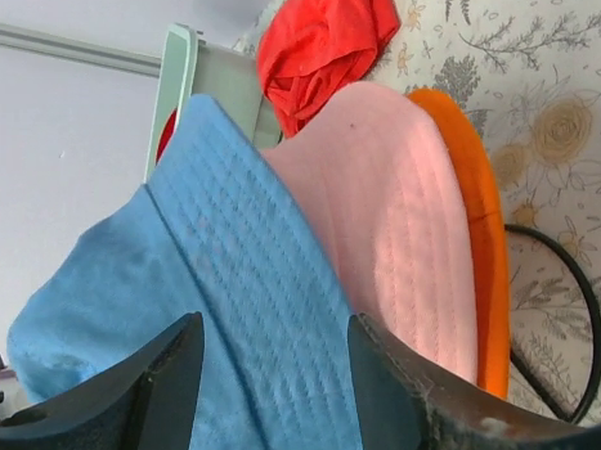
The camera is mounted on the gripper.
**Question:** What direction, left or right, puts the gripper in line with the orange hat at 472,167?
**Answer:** From what I can see, right.

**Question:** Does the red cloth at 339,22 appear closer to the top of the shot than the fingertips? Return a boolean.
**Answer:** True.

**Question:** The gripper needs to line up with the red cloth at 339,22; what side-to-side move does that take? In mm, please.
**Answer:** Looks like 57 mm right.

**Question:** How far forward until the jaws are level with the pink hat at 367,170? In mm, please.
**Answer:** About 95 mm.

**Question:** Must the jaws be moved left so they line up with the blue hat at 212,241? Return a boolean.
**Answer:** true

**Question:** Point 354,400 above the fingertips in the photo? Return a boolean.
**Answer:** False.

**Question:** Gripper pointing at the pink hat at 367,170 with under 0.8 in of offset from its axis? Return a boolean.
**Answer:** false

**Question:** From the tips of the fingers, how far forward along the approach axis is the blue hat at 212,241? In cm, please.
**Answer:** 5.4 cm.

